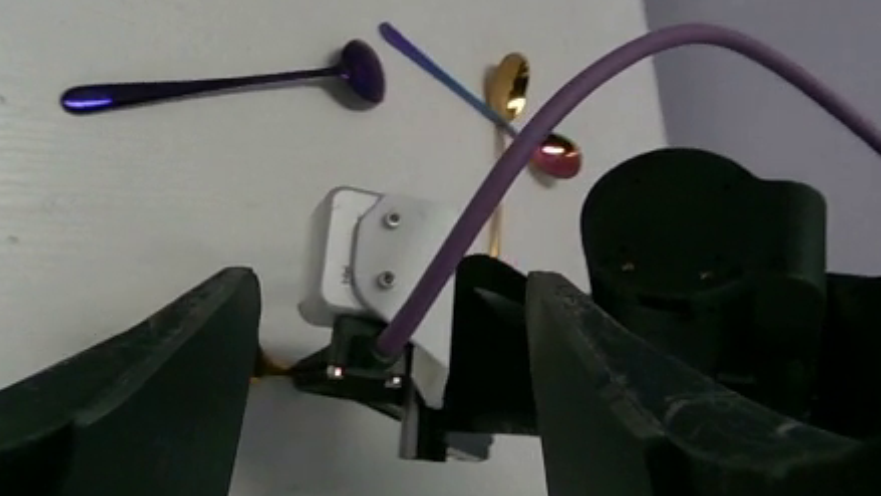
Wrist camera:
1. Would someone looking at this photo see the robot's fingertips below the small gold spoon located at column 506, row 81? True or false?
true
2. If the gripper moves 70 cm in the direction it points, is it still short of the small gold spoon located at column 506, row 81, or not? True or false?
false
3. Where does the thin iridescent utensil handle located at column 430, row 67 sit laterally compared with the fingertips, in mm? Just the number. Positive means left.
-11
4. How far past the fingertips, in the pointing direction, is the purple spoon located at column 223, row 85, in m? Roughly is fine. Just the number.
0.21
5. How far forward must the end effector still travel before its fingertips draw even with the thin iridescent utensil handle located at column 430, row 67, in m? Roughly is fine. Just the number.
0.32
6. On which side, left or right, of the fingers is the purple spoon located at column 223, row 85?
left
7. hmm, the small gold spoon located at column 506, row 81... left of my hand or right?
right
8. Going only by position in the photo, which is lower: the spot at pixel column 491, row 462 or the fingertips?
the spot at pixel column 491, row 462
